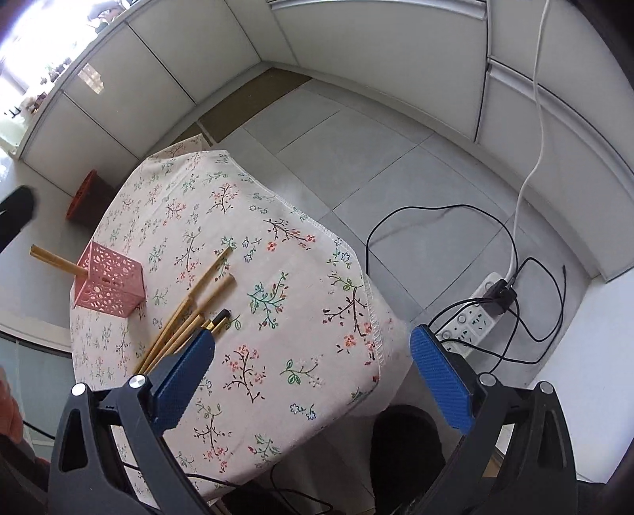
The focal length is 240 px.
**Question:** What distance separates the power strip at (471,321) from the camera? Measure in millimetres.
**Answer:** 345

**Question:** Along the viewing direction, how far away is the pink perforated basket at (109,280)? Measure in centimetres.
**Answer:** 23.9

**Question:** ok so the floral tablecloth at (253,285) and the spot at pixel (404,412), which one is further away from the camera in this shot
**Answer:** spot at pixel (404,412)

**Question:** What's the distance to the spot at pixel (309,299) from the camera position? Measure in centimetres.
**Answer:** 21.0

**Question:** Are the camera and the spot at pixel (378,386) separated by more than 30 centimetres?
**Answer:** nope

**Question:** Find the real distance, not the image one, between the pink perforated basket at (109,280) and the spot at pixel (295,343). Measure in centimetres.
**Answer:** 26.1

